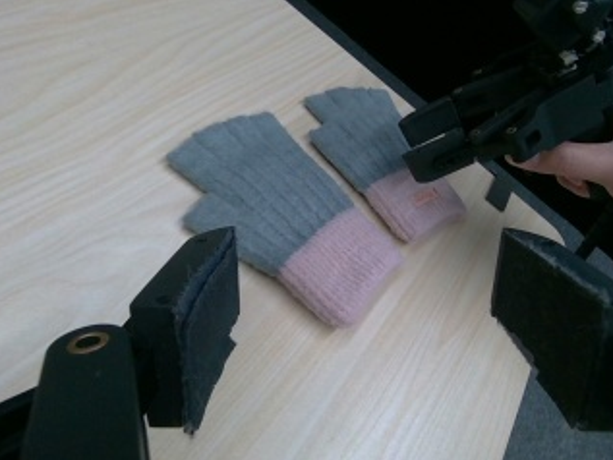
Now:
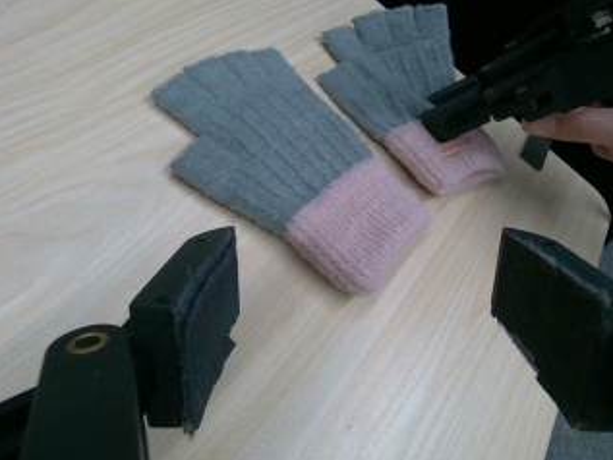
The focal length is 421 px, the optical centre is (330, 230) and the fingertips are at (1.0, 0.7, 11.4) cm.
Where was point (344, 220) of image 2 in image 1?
[328, 263]
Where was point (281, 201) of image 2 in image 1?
[275, 249]
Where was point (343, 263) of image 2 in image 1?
[327, 301]
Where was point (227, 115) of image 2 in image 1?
[229, 173]
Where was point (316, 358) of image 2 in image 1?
[304, 381]
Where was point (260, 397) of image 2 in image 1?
[258, 414]
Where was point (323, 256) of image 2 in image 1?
[310, 294]
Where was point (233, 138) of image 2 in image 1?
[234, 194]
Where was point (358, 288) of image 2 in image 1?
[340, 322]
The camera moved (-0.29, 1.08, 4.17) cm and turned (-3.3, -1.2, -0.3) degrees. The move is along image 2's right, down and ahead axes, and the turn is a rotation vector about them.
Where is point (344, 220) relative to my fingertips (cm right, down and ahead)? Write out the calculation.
Match in image 1: (328, 263)
Lens distortion: small
Without the rotation = (328, 263) rotated by (3.3, 1.2, 0.3) degrees = (337, 239)
Disparity in y = 239 − 220 = 19 px
Pixels from centre = 239 − 230 = 9 px
Depth = (focal length × move down − pixels from centre × move ahead) ÷ disparity = (421 × 1.08 − 9 × 4.17) ÷ 19 = (454.68 − 37.53) ÷ 19 = 417.15 ÷ 19 = 22.0 cm
Right of the camera = (x − centre x) × depth ÷ focal length = (344 − 330) × 22.0 ÷ 421 = 0.7 cm
Down from the camera = (y − centre y) × depth ÷ focal length = (220 − 230) × 22.0 ÷ 421 = -0.5 cm
From the fingertips = (right, down, depth) − fingertips = (0.7, -0.5, 22.0) − (1.0, 0.7, 11.4) = (-0.3, -1.2, 10.6) cm
Between the fingers? no
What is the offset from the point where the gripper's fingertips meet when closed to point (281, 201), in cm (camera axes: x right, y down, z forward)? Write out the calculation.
Match in image 1: (275, 249)
Lens distortion: small
Without the rotation = (275, 249) rotated by (3.3, 1.2, 0.3) degrees = (284, 224)
Disparity in y = 224 − 201 = 23 px
Pixels from centre = 224 − 230 = -6 px
Depth = (focal length × move down − pixels from centre × move ahead) ÷ disparity = (421 × 1.08 − (-6) × 4.17) ÷ 23 = (454.68 − (-25.02)) ÷ 23 = 479.7 ÷ 23 = 20.9 cm
Right of the camera = (x − centre x) × depth ÷ focal length = (281 − 330) × 20.9 ÷ 421 = -2.4 cm
Down from the camera = (y − centre y) × depth ÷ focal length = (201 − 230) × 20.9 ÷ 421 = -1.4 cm
From the fingertips = (right, down, depth) − fingertips = (-2.4, -1.4, 20.9) − (1.0, 0.7, 11.4) = (-3.4, -2.1, 9.5) cm
Between the fingers? no
